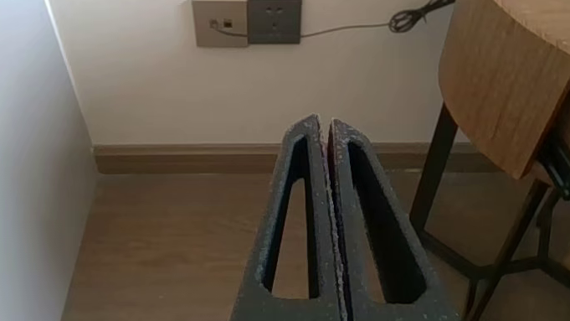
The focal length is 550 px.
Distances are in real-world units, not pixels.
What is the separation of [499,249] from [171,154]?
0.678 metres

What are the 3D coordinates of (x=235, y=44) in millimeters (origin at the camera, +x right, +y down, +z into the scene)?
(-85, -202, 940)

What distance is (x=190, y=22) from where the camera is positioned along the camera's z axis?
905 mm

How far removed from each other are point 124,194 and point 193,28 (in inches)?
15.88

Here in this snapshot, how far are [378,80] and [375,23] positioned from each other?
5.05 inches

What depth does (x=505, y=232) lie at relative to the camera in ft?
3.489

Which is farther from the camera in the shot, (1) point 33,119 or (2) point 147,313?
(2) point 147,313

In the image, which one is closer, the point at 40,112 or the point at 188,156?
the point at 40,112

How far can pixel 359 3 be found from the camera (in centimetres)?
88.5

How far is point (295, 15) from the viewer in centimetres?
89.6

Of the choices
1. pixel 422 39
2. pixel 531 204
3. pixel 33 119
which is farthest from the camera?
pixel 422 39

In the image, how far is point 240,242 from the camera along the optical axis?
1.050 meters

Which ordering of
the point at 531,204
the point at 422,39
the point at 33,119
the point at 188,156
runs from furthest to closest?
the point at 188,156 > the point at 422,39 > the point at 33,119 > the point at 531,204

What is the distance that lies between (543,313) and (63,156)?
2.889 ft

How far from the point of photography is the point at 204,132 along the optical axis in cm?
111.2

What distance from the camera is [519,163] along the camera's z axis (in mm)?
551

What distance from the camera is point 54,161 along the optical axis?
92.2 cm

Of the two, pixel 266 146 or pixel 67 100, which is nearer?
pixel 67 100

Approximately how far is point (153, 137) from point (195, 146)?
0.088 m

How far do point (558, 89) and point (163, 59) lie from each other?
26.57 inches

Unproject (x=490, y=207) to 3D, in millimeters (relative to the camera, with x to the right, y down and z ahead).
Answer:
(414, 94, 1104)

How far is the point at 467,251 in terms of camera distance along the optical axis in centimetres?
103.8

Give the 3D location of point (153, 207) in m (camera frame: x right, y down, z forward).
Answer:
(-0.265, 0.094, 1.105)
